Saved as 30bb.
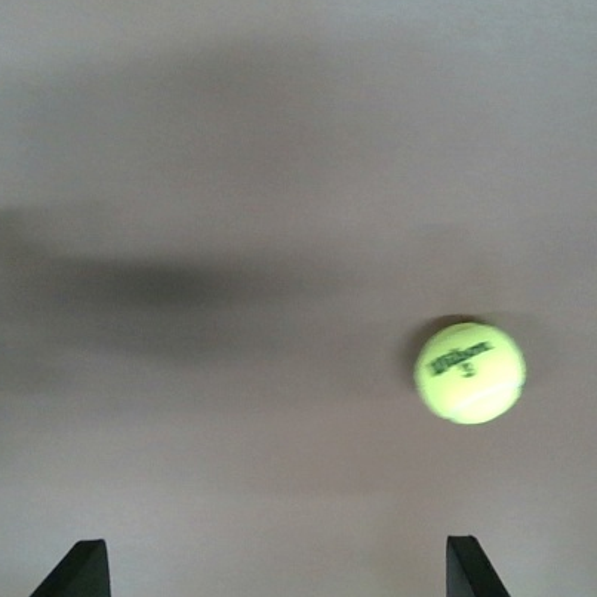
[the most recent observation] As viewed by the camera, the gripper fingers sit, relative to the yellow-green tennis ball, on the left.
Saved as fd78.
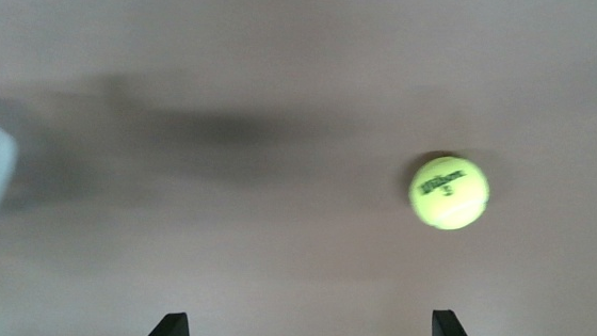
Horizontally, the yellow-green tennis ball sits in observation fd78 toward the right.
